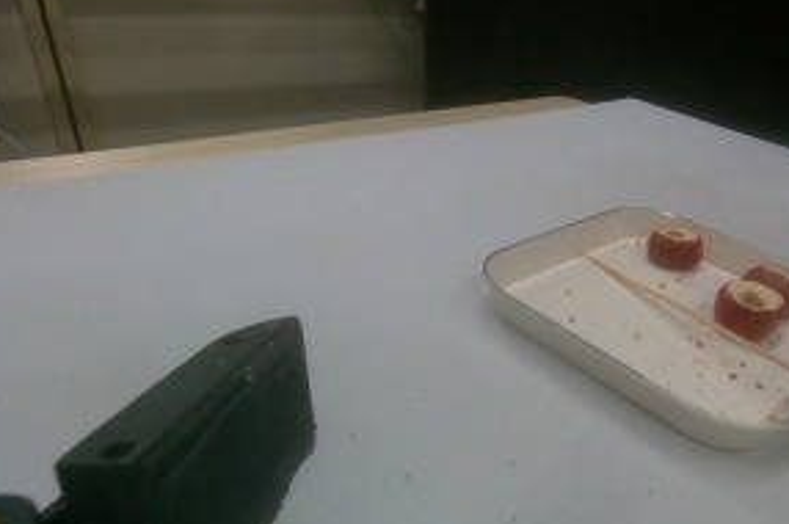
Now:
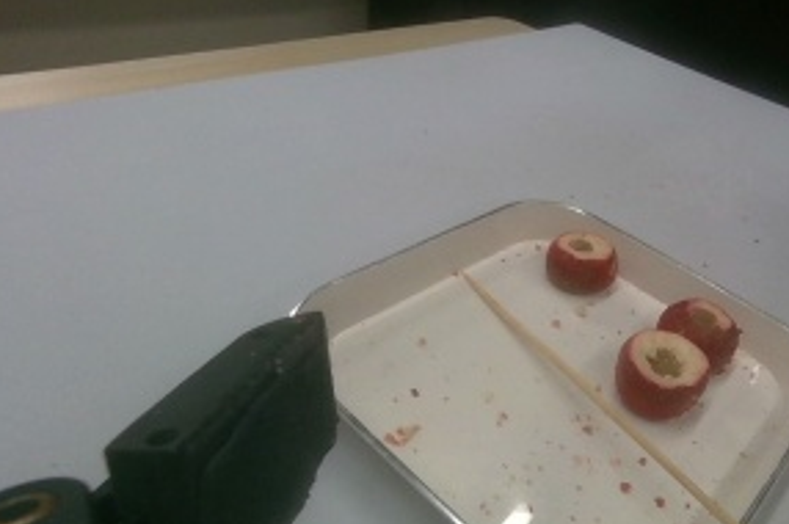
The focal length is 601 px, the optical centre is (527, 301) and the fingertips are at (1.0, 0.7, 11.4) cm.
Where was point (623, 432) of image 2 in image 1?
[728, 343]
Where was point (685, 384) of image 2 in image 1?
[770, 310]
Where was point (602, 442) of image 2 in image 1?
[711, 352]
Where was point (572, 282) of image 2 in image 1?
[670, 260]
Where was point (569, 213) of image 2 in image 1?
[661, 216]
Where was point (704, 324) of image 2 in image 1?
[777, 279]
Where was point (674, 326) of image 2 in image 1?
[755, 279]
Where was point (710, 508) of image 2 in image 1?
out of view
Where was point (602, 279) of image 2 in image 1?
[693, 257]
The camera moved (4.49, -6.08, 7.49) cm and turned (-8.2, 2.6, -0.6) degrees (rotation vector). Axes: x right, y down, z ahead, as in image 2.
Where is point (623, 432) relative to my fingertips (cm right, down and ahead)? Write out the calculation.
Match in image 1: (728, 343)
Lens distortion: small
Without the rotation = (728, 343) rotated by (8.2, -2.6, 0.6) degrees = (698, 259)
Parallax in y = 259 - 432 = -173 px
Pixels from centre = 259 - 301 = -42 px
Depth = (focal length * move down - pixels from centre * move ahead) / parallax = (601 * (-6.08) - (-42) * 7.49) / (-173) = (-3654.08 - (-314.58)) / (-173) = -3339.5 / (-173) = 19.3 cm
Right of the camera = (x - centre x) * depth / focal length = (623 - 527) * 19.3 / 601 = 3.1 cm
Down from the camera = (y - centre y) * depth / focal length = (432 - 301) * 19.3 / 601 = 4.2 cm
Offset = (right, down, depth) - fingertips = (3.1, 4.2, 19.3) - (1.0, 0.7, 11.4) = (2.1, 3.5, 7.9) cm
Between the fingers? no
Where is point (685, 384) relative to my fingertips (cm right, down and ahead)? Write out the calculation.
Match in image 1: (770, 310)
Lens distortion: small
Without the rotation = (770, 310) rotated by (8.2, -2.6, 0.6) degrees = (741, 227)
Parallax in y = 227 - 384 = -157 px
Pixels from centre = 227 - 301 = -74 px
Depth = (focal length * move down - pixels from centre * move ahead) / parallax = (601 * (-6.08) - (-74) * 7.49) / (-157) = (-3654.08 - (-554.26)) / (-157) = -3099.82 / (-157) = 19.7 cm
Right of the camera = (x - centre x) * depth / focal length = (685 - 527) * 19.7 / 601 = 5.2 cm
Down from the camera = (y - centre y) * depth / focal length = (384 - 301) * 19.7 / 601 = 2.7 cm
Offset = (right, down, depth) - fingertips = (5.2, 2.7, 19.7) - (1.0, 0.7, 11.4) = (4.2, 2.0, 8.3) cm
Between the fingers? no
